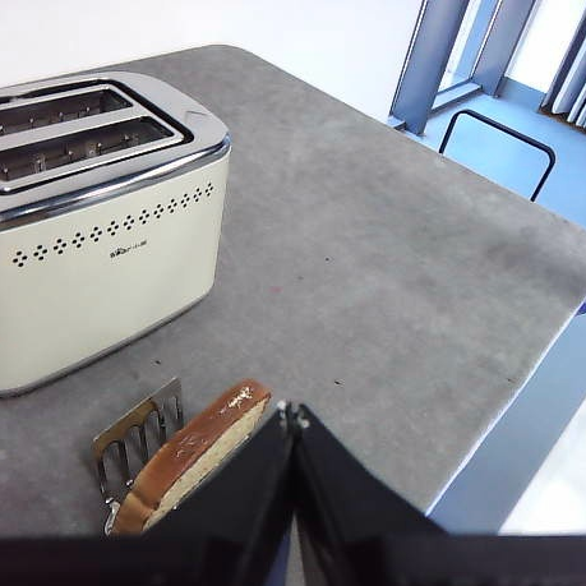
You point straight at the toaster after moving 15.3cm left and 0.1cm up.
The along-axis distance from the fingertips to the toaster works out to 25.0cm.
